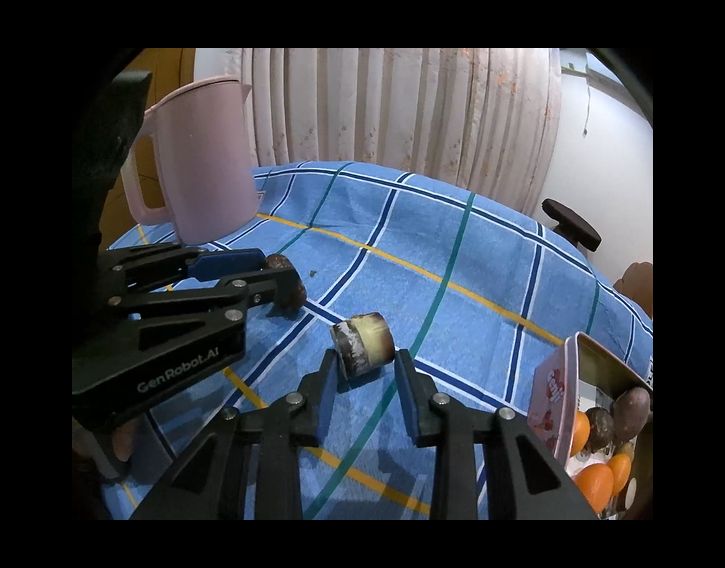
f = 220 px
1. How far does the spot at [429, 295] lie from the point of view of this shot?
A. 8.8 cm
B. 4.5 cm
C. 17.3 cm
C.
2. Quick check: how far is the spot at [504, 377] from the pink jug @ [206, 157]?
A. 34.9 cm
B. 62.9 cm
A.
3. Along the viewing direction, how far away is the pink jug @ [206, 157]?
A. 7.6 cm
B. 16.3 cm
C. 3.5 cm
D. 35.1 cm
B.
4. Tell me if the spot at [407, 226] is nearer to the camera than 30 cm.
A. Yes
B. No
A.
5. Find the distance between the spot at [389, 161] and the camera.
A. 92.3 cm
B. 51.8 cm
A.
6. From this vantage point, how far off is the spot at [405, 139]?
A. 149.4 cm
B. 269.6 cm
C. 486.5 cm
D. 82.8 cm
D.
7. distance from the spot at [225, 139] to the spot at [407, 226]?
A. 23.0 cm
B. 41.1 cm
A.
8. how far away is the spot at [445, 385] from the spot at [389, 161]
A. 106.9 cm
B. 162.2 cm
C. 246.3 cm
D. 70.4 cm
A.
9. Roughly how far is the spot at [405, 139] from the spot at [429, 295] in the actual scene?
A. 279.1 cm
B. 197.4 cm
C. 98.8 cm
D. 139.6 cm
C.
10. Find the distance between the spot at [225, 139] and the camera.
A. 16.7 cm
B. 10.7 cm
A.
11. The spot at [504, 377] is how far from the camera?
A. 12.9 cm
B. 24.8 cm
A.
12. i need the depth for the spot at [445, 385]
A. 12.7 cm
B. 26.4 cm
A.
